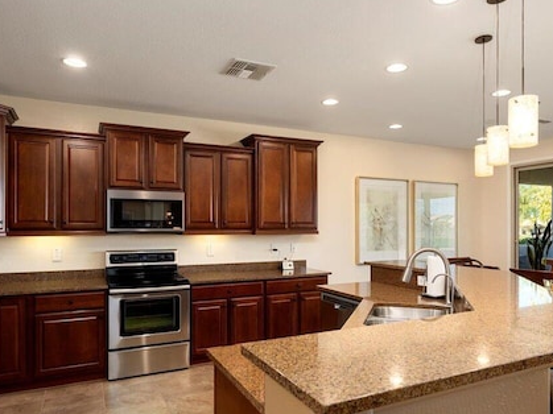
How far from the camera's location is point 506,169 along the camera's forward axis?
6.36 m

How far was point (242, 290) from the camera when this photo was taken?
13.9 ft

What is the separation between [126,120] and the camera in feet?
14.5

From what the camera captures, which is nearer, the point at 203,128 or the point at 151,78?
the point at 151,78

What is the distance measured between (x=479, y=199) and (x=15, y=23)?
6.51 metres

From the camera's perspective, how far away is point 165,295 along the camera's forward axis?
3.85 metres

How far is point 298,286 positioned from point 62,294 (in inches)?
92.9

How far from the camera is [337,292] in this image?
10.5ft

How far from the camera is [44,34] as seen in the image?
2.76 m

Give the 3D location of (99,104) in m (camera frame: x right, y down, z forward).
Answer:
(-1.80, -1.03, 4.22)

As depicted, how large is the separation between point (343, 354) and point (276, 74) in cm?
287

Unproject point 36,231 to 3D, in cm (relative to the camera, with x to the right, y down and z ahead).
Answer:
(-219, 23, 371)

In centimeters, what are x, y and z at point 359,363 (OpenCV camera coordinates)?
(19, 36, 92)

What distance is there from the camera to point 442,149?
21.1ft

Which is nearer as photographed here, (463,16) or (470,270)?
(463,16)

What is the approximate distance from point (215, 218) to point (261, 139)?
1035 millimetres

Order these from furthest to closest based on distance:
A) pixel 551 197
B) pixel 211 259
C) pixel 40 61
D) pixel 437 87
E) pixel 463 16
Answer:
pixel 551 197
pixel 211 259
pixel 437 87
pixel 40 61
pixel 463 16

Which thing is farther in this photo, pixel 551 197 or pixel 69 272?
pixel 551 197

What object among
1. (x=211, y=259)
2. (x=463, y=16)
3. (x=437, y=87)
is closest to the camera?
(x=463, y=16)

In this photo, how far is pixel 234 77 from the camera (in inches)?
138

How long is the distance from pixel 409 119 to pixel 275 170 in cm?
169

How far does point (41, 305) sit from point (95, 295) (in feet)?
1.40

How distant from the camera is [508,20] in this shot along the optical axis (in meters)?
2.57
